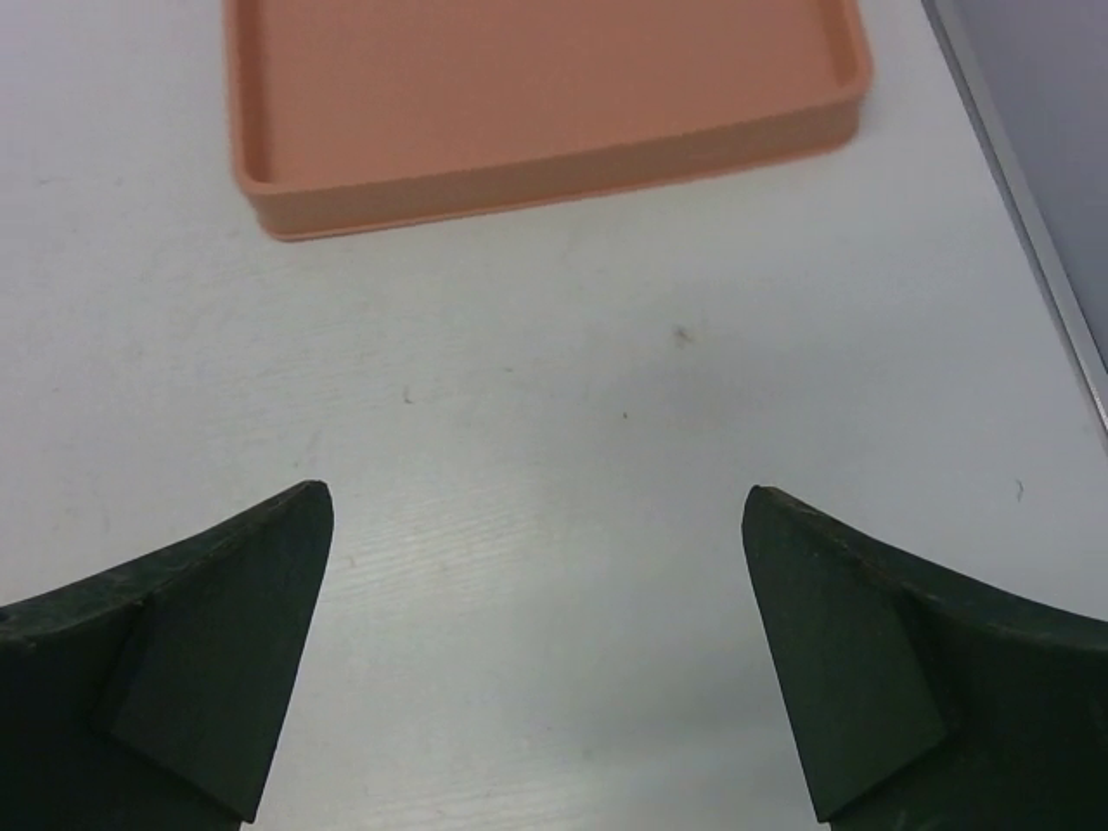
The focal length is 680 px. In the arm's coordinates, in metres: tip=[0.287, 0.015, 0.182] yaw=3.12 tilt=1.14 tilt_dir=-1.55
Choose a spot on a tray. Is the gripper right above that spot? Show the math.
Tray: pixel (383, 113)
Spot straight below the gripper: (577, 555)
Offset right in the picture ≈ -0.105 m
Offset up in the picture ≈ 0.240 m
Picture right, in the arm's axes = (cos(yaw), sin(yaw)) = (cos(3.12), sin(3.12)) = (-1.000, 0.022)
Picture up, in the arm's axes = (-sin(yaw), cos(yaw)) = (-0.022, -1.000)
Move = offset right × picture right + offset up × picture up = -0.105 × (-1.000, 0.022) + 0.240 × (-0.022, -1.000) = (0.100, -0.242) m
New position = tip + move = (0.287, 0.015) + (0.100, -0.242) = (0.387, -0.227) m
Distance to move = √(0.100² + (-0.242)²) = 0.262 m
Lined up (within 0.02 m)? 0.262 ≥ 0.02, so no
